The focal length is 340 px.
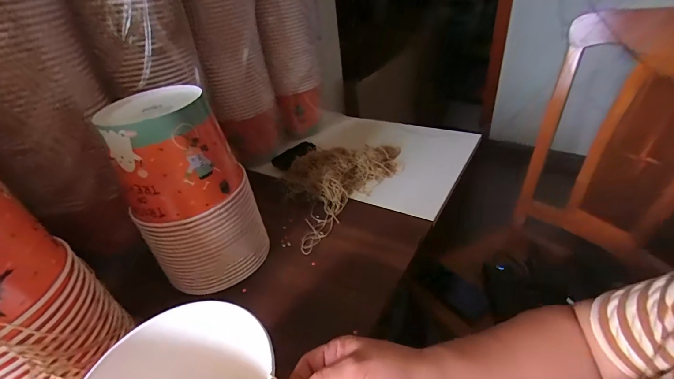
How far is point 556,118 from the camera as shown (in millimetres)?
850

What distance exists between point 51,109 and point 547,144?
3.367 ft

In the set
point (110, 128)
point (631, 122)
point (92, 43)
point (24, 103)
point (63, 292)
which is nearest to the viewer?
point (63, 292)

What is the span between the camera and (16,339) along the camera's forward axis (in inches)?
11.33

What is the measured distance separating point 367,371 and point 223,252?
0.293 metres

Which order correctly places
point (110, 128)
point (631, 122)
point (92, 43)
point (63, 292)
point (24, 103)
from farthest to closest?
point (631, 122) → point (92, 43) → point (24, 103) → point (110, 128) → point (63, 292)

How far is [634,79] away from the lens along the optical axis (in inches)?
29.53

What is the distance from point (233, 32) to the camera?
62.2 centimetres

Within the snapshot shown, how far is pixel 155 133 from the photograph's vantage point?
0.381m

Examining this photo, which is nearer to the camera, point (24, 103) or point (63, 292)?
point (63, 292)

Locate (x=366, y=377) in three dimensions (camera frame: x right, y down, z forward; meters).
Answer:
(0.023, 0.149, 0.267)

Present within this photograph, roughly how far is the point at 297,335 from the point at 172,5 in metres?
0.515

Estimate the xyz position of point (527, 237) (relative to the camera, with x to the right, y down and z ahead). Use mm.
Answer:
(548, 137, 964)

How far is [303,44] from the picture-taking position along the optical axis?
839 mm

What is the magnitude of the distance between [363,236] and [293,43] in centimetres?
53.7

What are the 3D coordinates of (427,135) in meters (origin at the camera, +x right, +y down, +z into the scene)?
(0.245, -0.146, 0.913)

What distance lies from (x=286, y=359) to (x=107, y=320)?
213 mm

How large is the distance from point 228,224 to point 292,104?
448mm

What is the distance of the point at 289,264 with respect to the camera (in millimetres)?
549

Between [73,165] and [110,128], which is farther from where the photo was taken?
[73,165]

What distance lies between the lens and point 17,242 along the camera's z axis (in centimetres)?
29.5

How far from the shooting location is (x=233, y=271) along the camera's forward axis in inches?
20.17

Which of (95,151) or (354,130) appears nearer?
(95,151)
